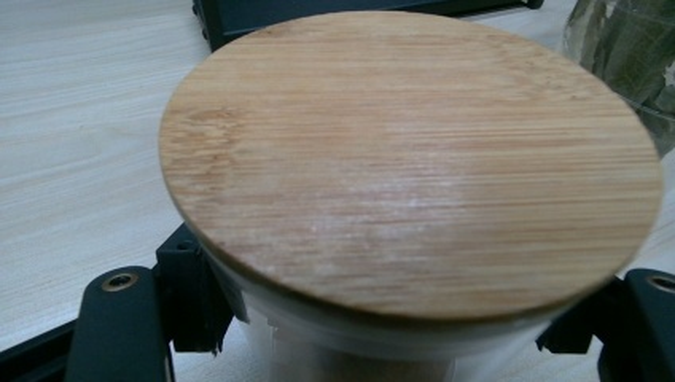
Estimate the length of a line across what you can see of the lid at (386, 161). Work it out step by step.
True size ~ 6.9 cm
Opposite edges: (160, 132), (658, 198)
Size in the image = sqrt((658 - 160)**2 + (198 - 132)**2) = 502 px
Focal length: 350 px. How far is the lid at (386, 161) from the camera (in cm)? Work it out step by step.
Distance = focal length * true size / size in the image = 350 * 6.9 / 502 = 4.8 cm
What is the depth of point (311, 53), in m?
0.066
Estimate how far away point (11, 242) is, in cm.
14.1
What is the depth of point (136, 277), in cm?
6.9
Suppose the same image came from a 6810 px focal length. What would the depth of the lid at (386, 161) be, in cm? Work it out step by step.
Distance = focal length * true size / size in the image = 6810 * 6.9 / 502 = 93.6 cm
